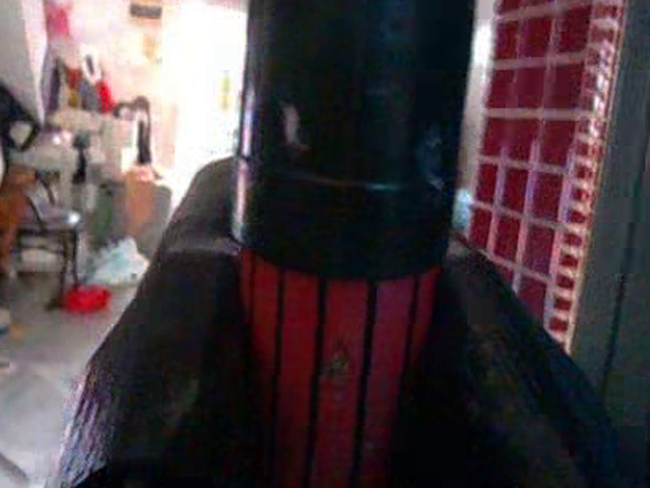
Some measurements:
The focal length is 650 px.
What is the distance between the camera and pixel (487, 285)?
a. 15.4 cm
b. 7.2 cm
b. 7.2 cm
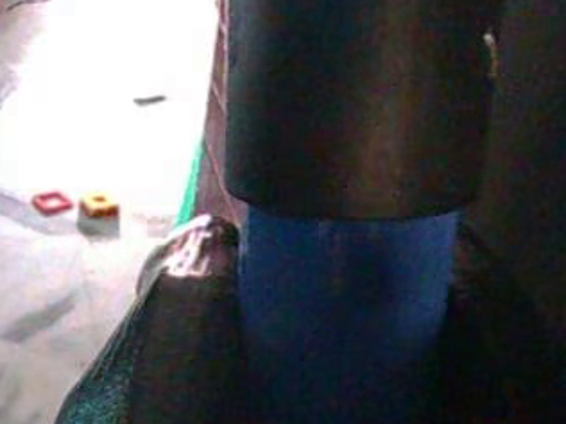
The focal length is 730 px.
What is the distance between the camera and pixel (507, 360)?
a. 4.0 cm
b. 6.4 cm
b. 6.4 cm
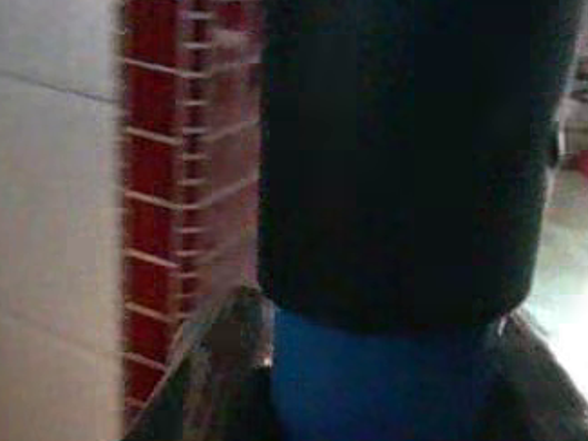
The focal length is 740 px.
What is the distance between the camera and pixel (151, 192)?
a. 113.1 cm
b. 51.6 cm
b. 51.6 cm
